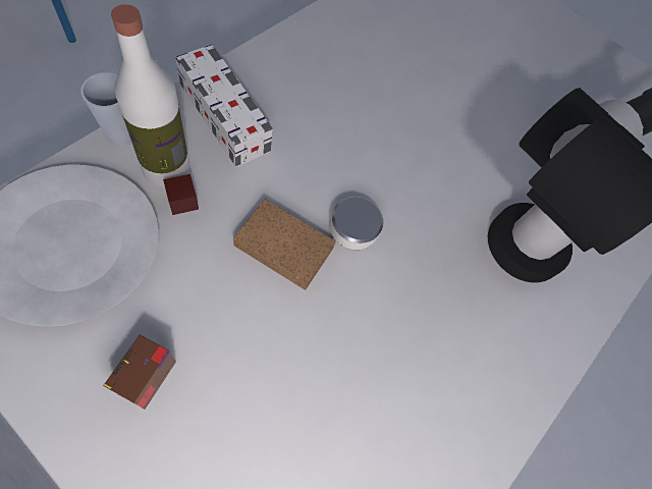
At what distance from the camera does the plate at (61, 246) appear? 720 millimetres.
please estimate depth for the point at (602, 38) 1114 millimetres.
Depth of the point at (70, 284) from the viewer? 698 millimetres.
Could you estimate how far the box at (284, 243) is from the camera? 746 millimetres.
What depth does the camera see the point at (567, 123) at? 627 millimetres.
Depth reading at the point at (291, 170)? 839 millimetres.
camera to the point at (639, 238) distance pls 888 millimetres.
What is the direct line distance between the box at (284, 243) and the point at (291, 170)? 157 millimetres.
